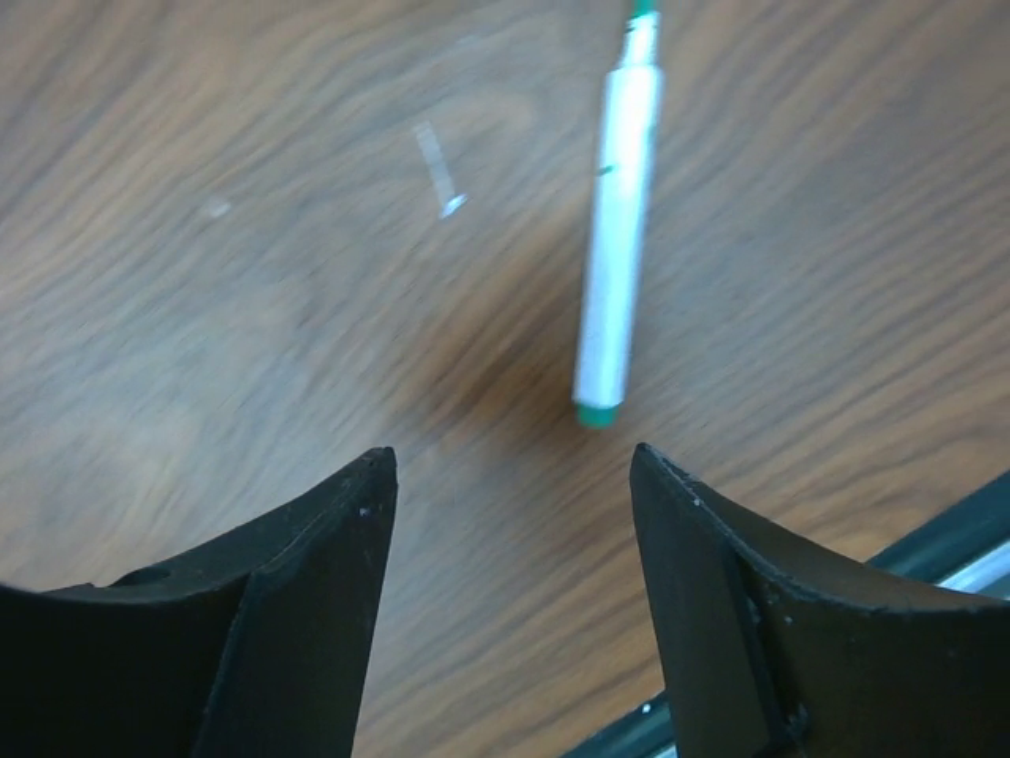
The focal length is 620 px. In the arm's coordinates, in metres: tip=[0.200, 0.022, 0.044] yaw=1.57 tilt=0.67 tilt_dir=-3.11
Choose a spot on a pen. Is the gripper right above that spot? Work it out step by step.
Pen: pixel (633, 90)
Where the gripper would land: (516, 425)
Error right in the image ≈ 0.030 m
Error up in the image ≈ 0.090 m
Image right, in the arm's axes = (cos(yaw), sin(yaw)) = (cos(1.57), sin(1.57)) = (0.001, 1.000)
Image up, in the arm's axes = (-sin(yaw), cos(yaw)) = (-1.000, 0.001)
Move = error right × image right + error up × image up = 0.030 × (0.001, 1.000) + 0.090 × (-1.000, 0.001) = (-0.090, 0.030) m
Target = tip + move = (0.200, 0.022) + (-0.090, 0.030) = (0.110, 0.052) m
Distance to move = √((-0.090)² + 0.030²) = 0.095 m
Lined up (within 0.02 m)? 0.095 ≥ 0.02, so no
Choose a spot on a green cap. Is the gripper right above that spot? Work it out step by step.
Green cap: pixel (591, 417)
Where the gripper would land: (516, 425)
Error right in the image ≈ 0.022 m
Error up in the image ≈ 0.003 m
Image right, in the arm's axes = (cos(yaw), sin(yaw)) = (cos(1.57), sin(1.57)) = (0.001, 1.000)
Image up, in the arm's axes = (-sin(yaw), cos(yaw)) = (-1.000, 0.001)
Move = error right × image right + error up × image up = 0.022 × (0.001, 1.000) + 0.003 × (-1.000, 0.001) = (-0.003, 0.022) m
Target = tip + move = (0.200, 0.022) + (-0.003, 0.022) = (0.197, 0.044) m
Distance to move = √((-0.003)² + 0.022²) = 0.022 m
Lined up (within 0.02 m)? 0.022 ≥ 0.02, so no
